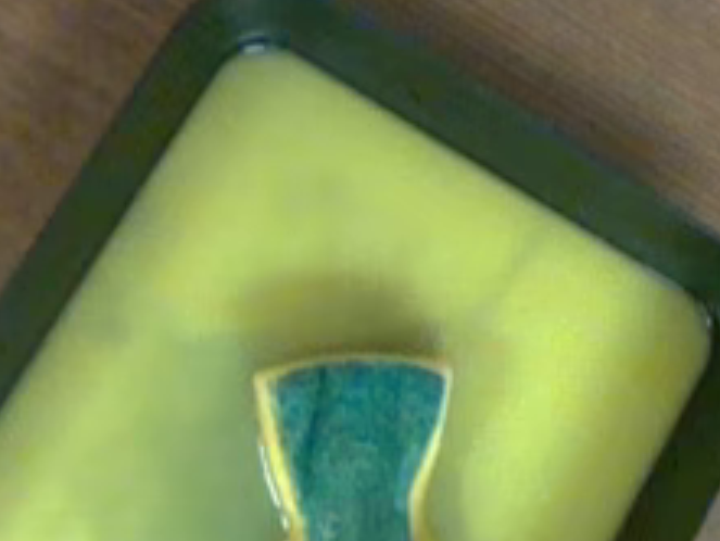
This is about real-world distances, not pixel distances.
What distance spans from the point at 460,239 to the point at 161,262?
8.8 cm

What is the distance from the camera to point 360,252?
12.50 inches

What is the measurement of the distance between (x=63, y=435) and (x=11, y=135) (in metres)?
0.090

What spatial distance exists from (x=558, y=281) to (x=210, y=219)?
4.17 inches

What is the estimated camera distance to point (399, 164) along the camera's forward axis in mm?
322

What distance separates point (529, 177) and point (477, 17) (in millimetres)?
59

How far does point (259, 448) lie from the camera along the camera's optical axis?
307mm

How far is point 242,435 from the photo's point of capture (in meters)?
0.307

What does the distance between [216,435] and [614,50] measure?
174 millimetres

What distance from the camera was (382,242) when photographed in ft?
1.044

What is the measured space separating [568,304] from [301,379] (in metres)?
0.089

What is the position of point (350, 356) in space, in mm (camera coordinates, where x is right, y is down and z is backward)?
(-2, 24, -296)

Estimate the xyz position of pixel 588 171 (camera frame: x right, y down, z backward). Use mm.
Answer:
(66, -29, -303)

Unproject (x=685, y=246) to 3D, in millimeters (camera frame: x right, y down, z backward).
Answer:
(94, -7, -300)

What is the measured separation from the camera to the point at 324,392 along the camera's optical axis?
285mm

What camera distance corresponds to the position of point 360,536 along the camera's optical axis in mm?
281

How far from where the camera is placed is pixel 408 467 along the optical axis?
284 mm

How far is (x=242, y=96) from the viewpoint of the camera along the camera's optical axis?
1.053 ft
